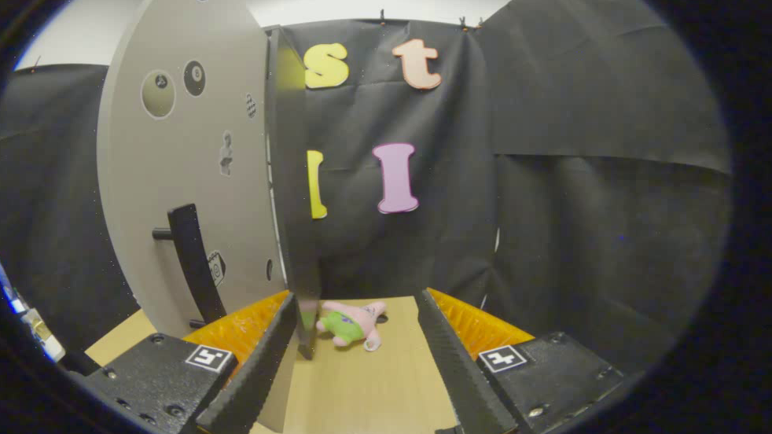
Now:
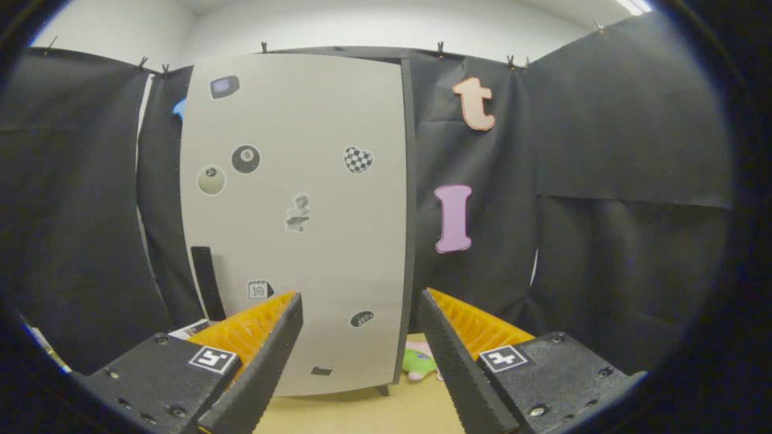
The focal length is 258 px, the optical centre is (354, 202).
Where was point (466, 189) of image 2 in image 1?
[408, 148]
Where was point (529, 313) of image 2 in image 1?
[495, 286]
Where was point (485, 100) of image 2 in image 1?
[429, 59]
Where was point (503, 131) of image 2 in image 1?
[452, 90]
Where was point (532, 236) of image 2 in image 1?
[491, 199]
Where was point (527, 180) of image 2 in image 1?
[481, 139]
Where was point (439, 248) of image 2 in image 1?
[382, 208]
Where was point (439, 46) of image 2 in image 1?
[381, 14]
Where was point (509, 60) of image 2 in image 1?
[461, 22]
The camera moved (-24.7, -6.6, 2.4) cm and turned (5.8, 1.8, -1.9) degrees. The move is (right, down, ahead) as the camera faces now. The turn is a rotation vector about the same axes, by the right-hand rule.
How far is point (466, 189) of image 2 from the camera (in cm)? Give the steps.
In image 1: (408, 148)
Lens distortion: too large to triangulate
Depth by eye ~ 90.5 cm
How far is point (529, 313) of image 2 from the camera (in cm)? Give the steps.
In image 1: (495, 286)
Lens distortion: too large to triangulate
Depth by eye ~ 87.0 cm
